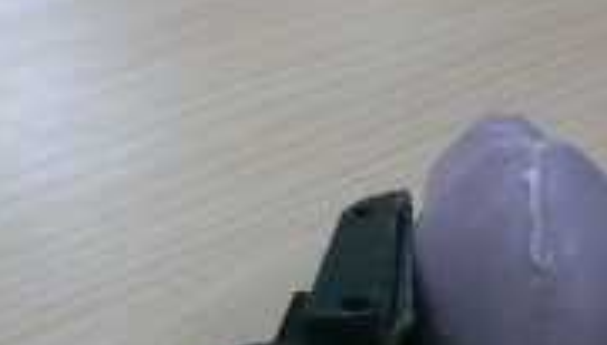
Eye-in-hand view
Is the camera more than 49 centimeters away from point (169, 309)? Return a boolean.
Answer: false
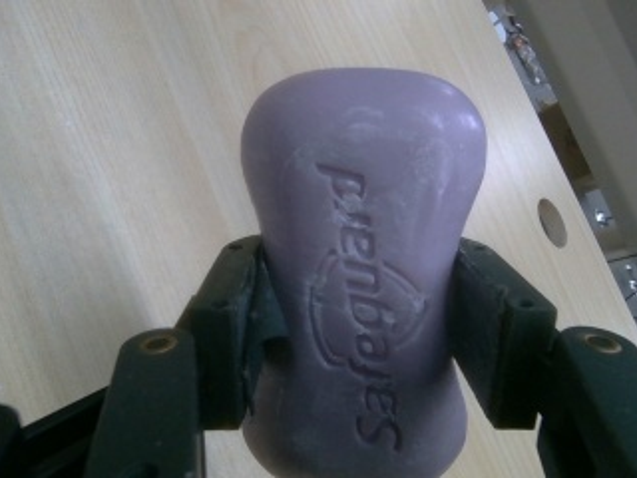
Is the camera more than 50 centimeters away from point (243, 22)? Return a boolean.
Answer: false
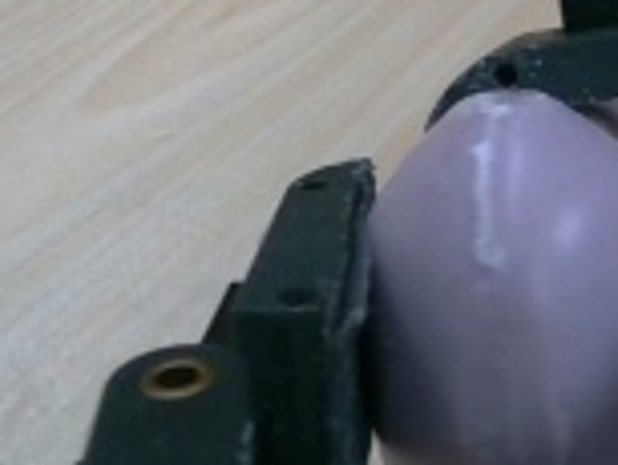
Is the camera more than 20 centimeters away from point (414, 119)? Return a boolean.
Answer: true
